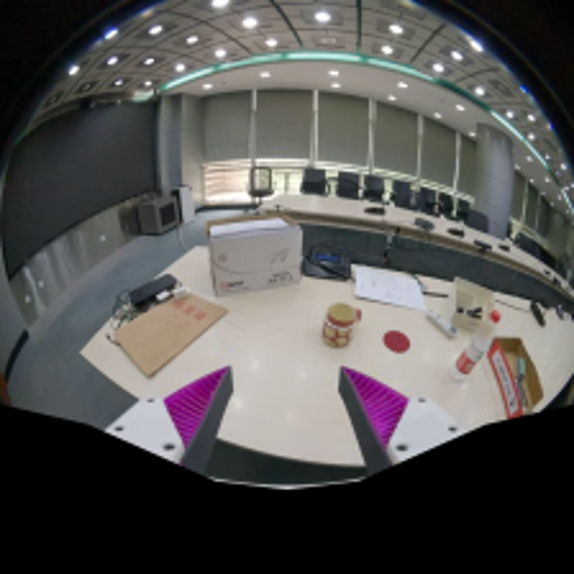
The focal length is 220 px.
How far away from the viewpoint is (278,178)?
188.54 inches

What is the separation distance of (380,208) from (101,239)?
391.5cm

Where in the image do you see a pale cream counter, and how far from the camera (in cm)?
[270,372], 51.4 cm

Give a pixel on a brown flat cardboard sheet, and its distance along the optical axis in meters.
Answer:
[170,329], 0.610 meters

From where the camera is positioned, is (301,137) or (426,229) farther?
(301,137)

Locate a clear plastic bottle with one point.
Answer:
(467,360)

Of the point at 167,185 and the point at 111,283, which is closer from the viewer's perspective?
the point at 111,283

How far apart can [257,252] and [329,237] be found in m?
1.570

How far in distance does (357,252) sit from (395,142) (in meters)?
4.108

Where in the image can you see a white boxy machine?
(254, 252)

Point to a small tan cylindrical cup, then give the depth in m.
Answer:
(342, 324), 0.546 m

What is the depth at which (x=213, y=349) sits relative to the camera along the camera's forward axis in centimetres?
56.6

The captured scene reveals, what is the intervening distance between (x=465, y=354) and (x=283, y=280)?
2.170 ft

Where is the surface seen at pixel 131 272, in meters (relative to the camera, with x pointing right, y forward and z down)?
(-2.192, 2.572, -0.180)

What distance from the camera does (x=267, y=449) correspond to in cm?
34.5

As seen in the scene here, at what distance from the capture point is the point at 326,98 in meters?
3.672

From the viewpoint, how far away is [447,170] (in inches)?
166.05

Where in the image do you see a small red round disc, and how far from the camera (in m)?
[398, 339], 0.610 m

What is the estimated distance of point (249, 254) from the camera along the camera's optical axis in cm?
71.9

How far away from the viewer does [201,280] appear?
857 millimetres

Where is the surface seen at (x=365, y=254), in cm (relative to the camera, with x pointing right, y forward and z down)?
(80.4, 224.1, -32.3)

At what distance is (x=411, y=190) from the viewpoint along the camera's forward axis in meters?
4.331

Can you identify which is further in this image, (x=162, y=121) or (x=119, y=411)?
(x=162, y=121)
